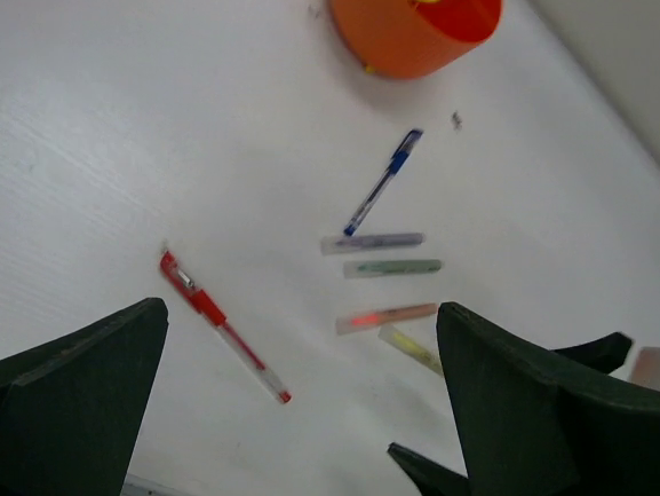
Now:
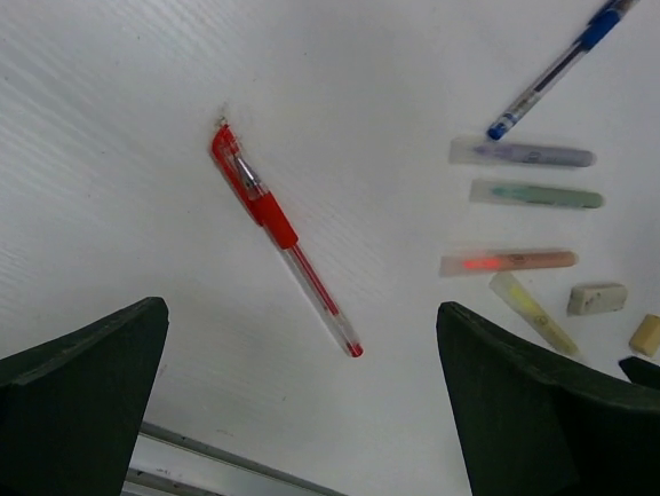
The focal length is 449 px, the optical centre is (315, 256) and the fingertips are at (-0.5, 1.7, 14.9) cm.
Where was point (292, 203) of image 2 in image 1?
[218, 294]
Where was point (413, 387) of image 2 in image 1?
[339, 423]
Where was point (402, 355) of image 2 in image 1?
[323, 397]
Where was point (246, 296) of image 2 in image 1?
[196, 365]
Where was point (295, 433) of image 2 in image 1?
[251, 474]
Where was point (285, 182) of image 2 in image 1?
[212, 282]
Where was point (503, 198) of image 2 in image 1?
[367, 272]
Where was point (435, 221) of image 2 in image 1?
[323, 295]
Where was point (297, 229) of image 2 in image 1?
[225, 311]
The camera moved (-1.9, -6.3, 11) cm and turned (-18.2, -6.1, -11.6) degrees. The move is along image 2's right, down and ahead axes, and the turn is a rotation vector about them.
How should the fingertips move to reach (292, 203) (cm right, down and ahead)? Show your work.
In image 1: (218, 294)
Lens distortion: small
Corrected for the turn = (218, 294) rotated by (18.2, 6.1, 11.6) degrees = (274, 135)
Parallax in y = 135 − 203 = -68 px
Pixels from centre = 135 − 256 = -121 px
Depth = (focal length × move down − pixels from centre × move ahead) / parallax = (449 × (-6.3) − (-121) × 11) / (-68) = (-2828.7 − (-1331)) / (-68) = -1497.7 / (-68) = 22.0 cm
Right of the camera = (x − centre x) × depth / focal length = (292 − 315) × 22.0 / 449 = -1.1 cm
Down from the camera = (y − centre y) × depth / focal length = (203 − 256) × 22.0 / 449 = -2.6 cm
Offset = (right, down, depth) − fingertips = (-1.1, -2.6, 22.0) − (-0.5, 1.7, 14.9) = (-0.6, -4.3, 7.1) cm
Between the fingers? no
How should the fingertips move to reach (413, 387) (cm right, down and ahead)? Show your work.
In image 1: (339, 423)
Lens distortion: small
Corrected for the turn = (339, 423) rotated by (18.2, 6.1, 11.6) degrees = (366, 281)
Parallax in y = 281 − 387 = -106 px
Pixels from centre = 281 − 256 = 25 px
Depth = (focal length × move down − pixels from centre × move ahead) / parallax = (449 × (-6.3) − 25 × 11) / (-106) = (-2828.7 − 275) / (-106) = -3103.7 / (-106) = 29.3 cm
Right of the camera = (x − centre x) × depth / focal length = (413 − 315) × 29.3 / 449 = 6.4 cm
Down from the camera = (y − centre y) × depth / focal length = (387 − 256) × 29.3 / 449 = 8.5 cm
Offset = (right, down, depth) − fingertips = (6.4, 8.5, 29.3) − (-0.5, 1.7, 14.9) = (6.9, 6.8, 14.4) cm
Between the fingers? no
